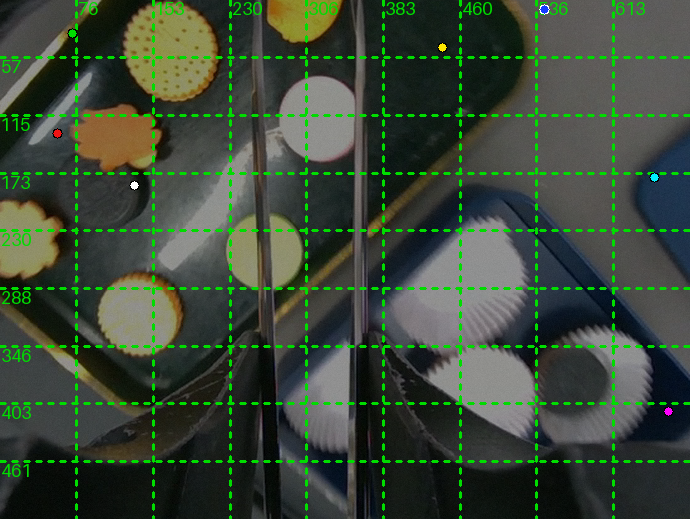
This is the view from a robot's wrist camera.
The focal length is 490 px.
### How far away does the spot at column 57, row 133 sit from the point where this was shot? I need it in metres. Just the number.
0.271

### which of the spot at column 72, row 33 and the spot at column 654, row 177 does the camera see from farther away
spot at column 654, row 177

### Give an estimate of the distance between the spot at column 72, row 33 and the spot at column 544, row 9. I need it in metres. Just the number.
0.250

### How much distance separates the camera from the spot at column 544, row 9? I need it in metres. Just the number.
0.278

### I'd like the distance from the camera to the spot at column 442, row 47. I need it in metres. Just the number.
0.276

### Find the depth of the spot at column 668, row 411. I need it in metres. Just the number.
0.293

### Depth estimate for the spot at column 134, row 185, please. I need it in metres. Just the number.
0.266

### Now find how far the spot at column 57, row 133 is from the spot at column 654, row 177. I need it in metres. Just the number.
0.348

